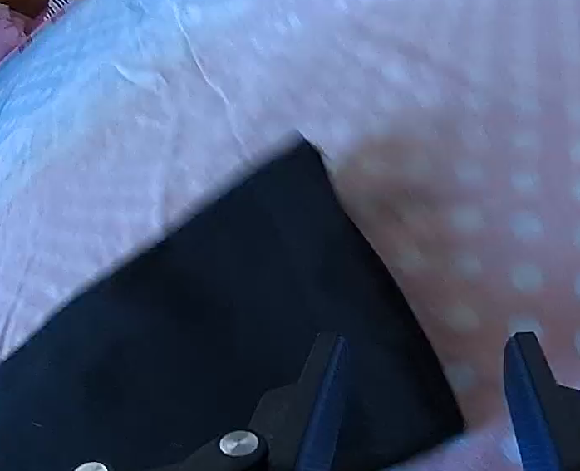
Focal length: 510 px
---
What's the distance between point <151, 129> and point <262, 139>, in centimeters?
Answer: 14.2 cm
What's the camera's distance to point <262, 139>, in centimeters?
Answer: 27.7 cm
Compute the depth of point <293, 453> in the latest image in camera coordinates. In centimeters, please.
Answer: 8.2 cm
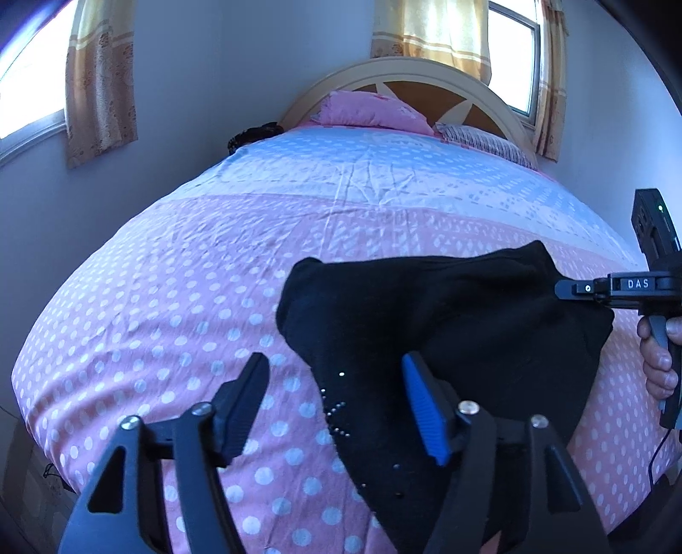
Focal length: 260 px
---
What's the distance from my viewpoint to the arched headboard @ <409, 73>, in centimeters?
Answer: 117.3 cm
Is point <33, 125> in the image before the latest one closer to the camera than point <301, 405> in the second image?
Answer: no
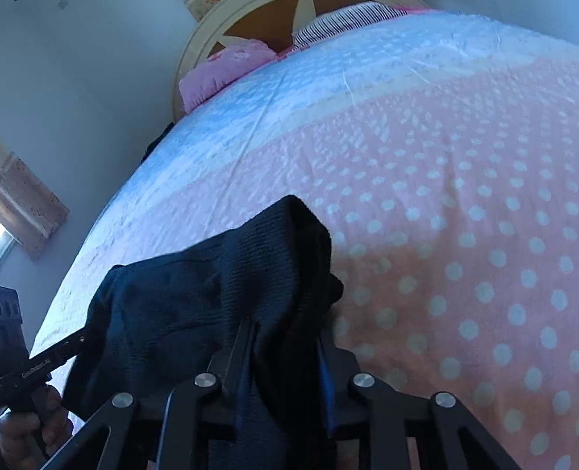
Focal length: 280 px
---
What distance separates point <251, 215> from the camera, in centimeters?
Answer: 25.9 cm
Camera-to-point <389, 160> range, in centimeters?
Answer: 20.6 cm
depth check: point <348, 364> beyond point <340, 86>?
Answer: no
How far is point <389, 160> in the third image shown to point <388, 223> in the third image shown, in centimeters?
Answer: 7.3 cm
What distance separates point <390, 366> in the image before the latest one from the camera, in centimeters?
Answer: 10.2 cm
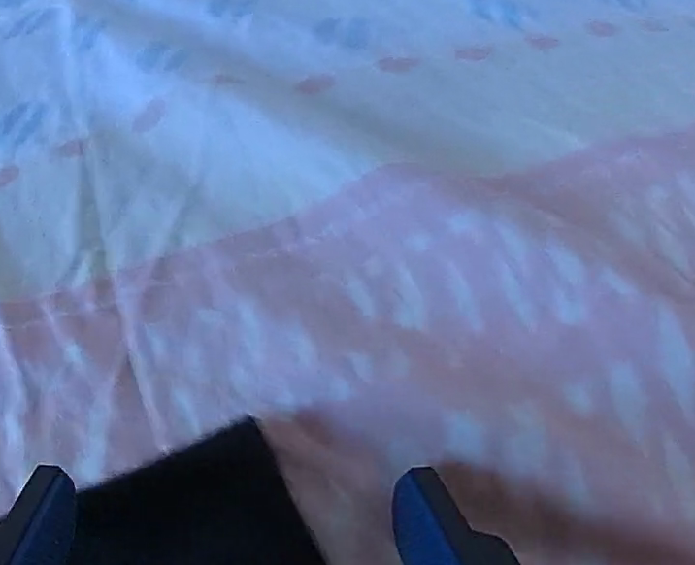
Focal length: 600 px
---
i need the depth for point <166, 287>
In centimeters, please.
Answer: 16.1 cm
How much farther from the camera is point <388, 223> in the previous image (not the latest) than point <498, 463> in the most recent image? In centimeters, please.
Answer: 3.4 cm
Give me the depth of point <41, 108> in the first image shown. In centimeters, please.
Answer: 65.1 cm
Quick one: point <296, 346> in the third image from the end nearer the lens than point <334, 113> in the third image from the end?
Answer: yes
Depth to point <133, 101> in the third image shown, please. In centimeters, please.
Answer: 171.2 cm
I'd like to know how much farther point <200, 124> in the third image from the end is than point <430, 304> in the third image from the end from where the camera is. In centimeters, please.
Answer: 111.7 cm
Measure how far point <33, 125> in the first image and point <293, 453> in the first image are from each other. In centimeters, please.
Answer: 66.6 cm
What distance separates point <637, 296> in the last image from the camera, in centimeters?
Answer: 15.0 cm
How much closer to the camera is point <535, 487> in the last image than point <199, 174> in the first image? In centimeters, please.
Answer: 17.0 cm
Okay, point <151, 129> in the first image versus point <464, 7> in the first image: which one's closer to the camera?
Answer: point <464, 7> in the first image
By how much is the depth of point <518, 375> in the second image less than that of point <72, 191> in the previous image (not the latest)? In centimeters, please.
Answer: 124.4 cm
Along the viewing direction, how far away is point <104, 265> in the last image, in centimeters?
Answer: 16.7 cm
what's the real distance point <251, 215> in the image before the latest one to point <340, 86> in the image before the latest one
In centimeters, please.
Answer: 30.7 cm
